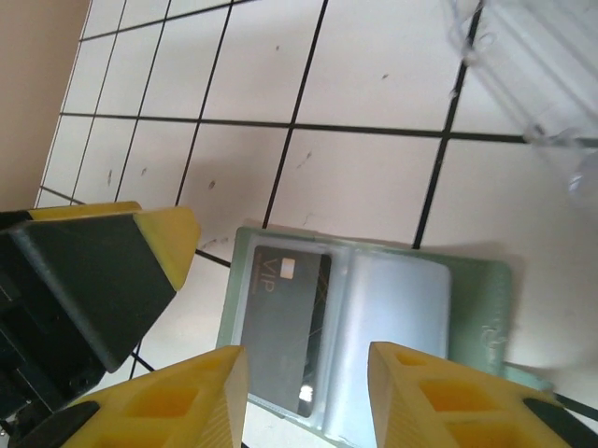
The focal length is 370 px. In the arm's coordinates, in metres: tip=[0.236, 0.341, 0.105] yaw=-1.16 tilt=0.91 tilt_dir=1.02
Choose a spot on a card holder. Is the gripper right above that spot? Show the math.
Card holder: pixel (374, 322)
Going straight down, the gripper lands at: (432, 342)
Error right in the picture ≈ -0.028 m
Error up in the picture ≈ 0.009 m
Picture right, in the arm's axes = (cos(yaw), sin(yaw)) = (cos(-1.16), sin(-1.16)) = (0.399, -0.917)
Picture up, in the arm's axes = (-sin(yaw), cos(yaw)) = (0.917, 0.399)
Move = error right × picture right + error up × picture up = -0.028 × (0.399, -0.917) + 0.009 × (0.917, 0.399) = (-0.003, 0.029) m
Target = tip + move = (0.236, 0.341) + (-0.003, 0.029) = (0.233, 0.370) m
Length of the move = √((-0.003)² + 0.029²) = 0.029 m
Lined up (within 0.02 m)? 0.029 ≥ 0.02, so no
